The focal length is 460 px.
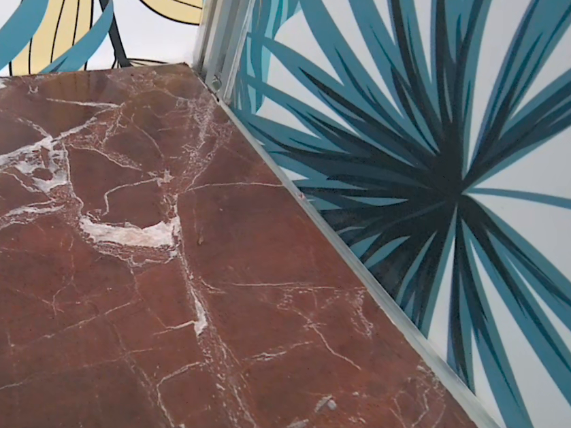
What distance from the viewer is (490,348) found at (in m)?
0.320

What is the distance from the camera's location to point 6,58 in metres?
0.375

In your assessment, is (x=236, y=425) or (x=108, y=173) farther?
(x=108, y=173)

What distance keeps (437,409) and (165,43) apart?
0.384 meters

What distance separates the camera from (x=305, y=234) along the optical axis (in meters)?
0.337

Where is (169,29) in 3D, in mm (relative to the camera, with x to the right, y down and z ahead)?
(-118, -173, 468)

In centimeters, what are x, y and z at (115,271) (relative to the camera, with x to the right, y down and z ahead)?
(-9.8, 3.1, 25.2)

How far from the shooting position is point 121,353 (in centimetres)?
21.7

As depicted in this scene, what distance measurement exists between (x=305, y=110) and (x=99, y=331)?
256 mm

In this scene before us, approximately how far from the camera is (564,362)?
0.959ft

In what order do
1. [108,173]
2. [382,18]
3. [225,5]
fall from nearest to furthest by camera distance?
1. [108,173]
2. [382,18]
3. [225,5]

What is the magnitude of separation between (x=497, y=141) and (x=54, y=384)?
265 mm

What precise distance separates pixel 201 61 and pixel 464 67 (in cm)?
26.0

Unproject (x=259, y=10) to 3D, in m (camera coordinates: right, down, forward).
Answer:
(-0.029, -0.168, 0.443)

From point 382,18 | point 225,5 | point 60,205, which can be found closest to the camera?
point 60,205

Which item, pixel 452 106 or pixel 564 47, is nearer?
pixel 564 47

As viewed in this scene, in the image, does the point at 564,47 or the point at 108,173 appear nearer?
the point at 564,47

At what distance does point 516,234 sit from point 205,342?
0.177 metres

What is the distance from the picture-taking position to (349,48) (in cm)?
37.3

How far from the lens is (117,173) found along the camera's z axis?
1.033 ft

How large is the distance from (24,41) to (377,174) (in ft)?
1.032

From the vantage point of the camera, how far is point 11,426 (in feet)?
0.558

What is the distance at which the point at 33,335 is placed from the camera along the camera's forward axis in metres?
0.204
